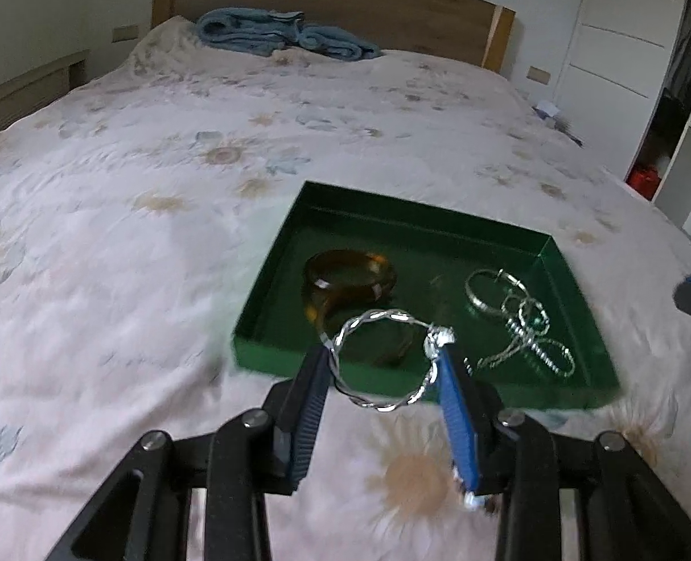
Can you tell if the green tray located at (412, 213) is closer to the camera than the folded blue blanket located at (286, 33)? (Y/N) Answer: Y
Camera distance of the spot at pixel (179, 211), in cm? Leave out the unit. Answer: 35
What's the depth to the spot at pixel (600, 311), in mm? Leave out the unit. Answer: 316
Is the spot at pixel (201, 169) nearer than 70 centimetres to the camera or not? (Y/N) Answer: Y
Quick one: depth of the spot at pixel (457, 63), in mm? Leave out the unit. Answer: 1341
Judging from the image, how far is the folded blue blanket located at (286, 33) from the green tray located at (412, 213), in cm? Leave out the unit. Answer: 118
